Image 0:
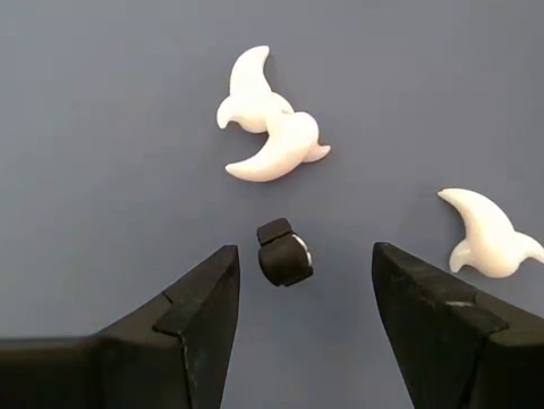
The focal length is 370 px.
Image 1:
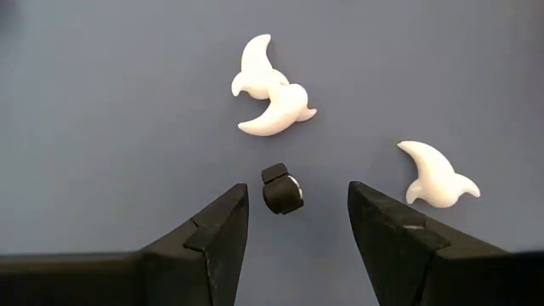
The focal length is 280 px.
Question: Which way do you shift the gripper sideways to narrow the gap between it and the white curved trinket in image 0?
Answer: right

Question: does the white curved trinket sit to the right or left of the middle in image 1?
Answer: right

